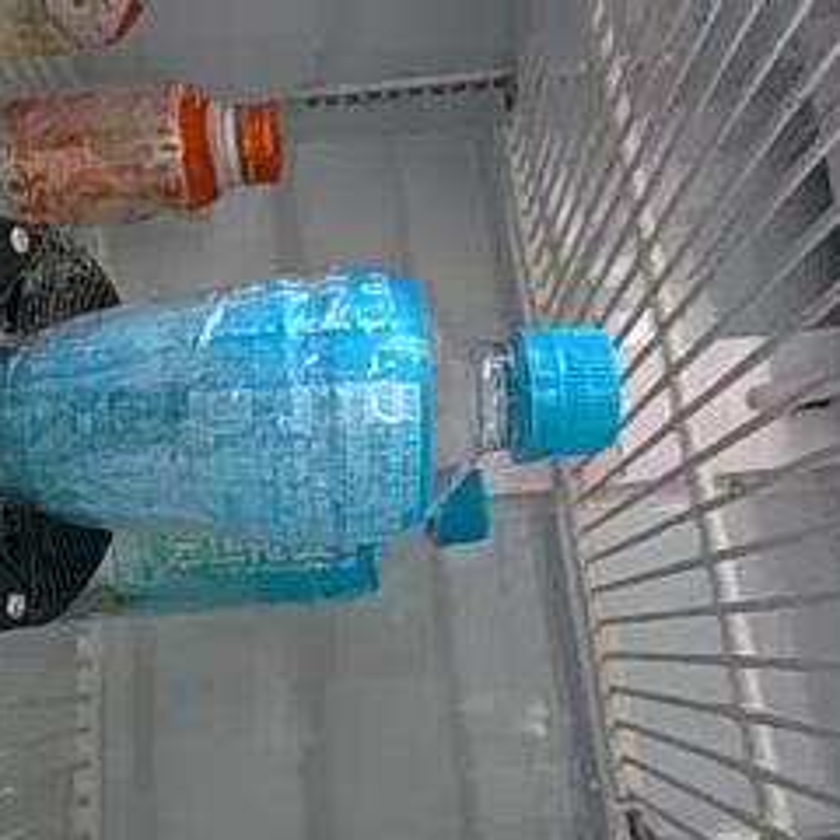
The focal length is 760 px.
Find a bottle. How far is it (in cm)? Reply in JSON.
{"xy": [120, 152], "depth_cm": 34.5}
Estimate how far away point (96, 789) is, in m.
0.400
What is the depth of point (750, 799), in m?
0.400
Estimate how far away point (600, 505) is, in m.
0.425
